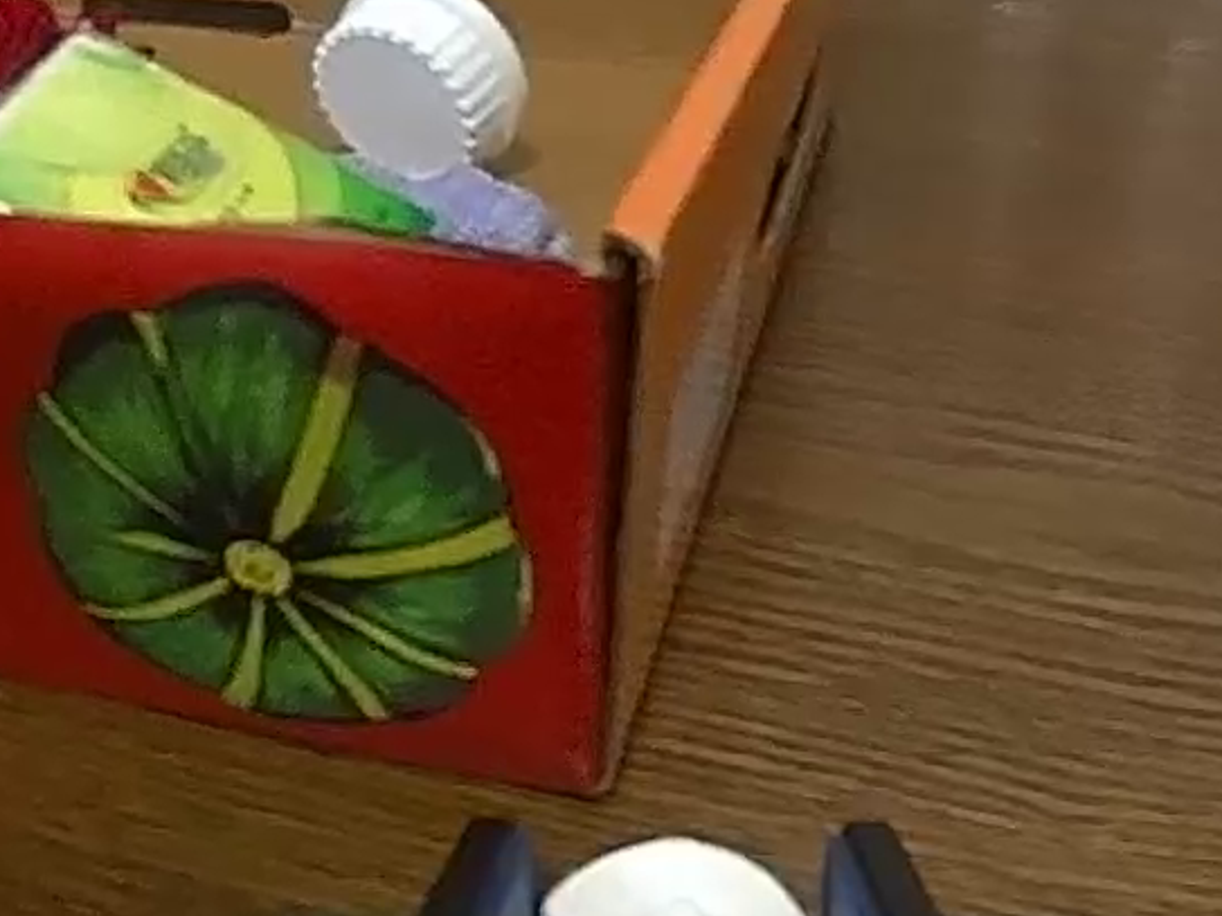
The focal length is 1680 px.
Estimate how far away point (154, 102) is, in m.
0.235
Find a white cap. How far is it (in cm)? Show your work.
Location: (417, 75)
Edges: (335, 20), (511, 137)
Apparent size = √((511 - 335)² + (137 - 20)²) = 211 px
Physical size ≈ 4.0 cm
Depth = focal length × physical size / apparent size = 1680 × 4.0 / 211 = 31.8 cm
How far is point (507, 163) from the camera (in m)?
0.329
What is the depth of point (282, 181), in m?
0.235
